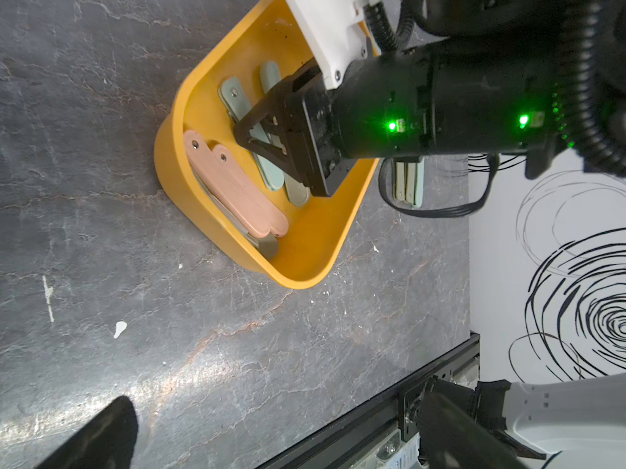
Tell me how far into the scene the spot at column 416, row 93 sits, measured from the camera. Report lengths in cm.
Depth: 16.0 centimeters.

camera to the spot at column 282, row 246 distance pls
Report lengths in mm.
Its depth is about 275 millimeters.

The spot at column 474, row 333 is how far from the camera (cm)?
It's 77.0 centimeters away.

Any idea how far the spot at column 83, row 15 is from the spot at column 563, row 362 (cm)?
Looks like 90.3 centimeters.

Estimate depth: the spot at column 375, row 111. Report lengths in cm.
Roughly 17.1 centimeters.

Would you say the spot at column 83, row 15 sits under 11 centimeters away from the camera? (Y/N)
N

